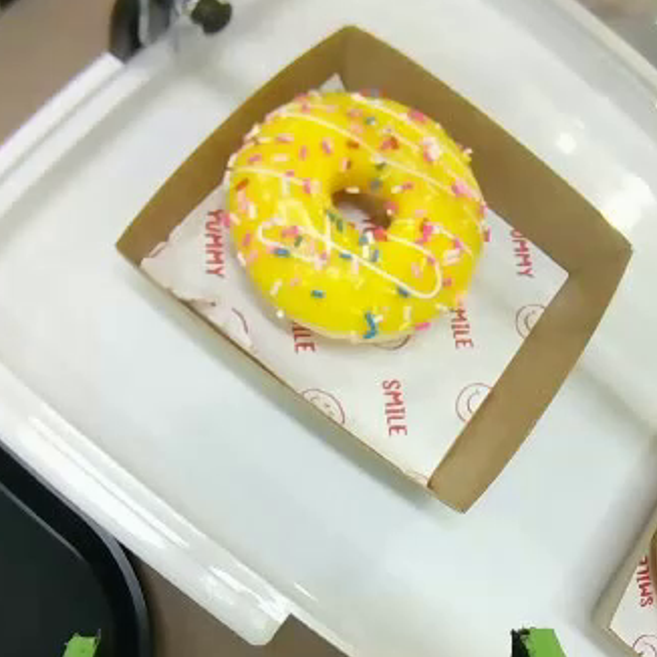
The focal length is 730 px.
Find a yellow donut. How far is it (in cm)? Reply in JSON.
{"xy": [347, 281], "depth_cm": 22.9}
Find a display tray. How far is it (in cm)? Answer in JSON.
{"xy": [69, 353], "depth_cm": 23.9}
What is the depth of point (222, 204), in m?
0.253
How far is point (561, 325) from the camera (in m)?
0.267
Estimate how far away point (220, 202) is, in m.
0.253
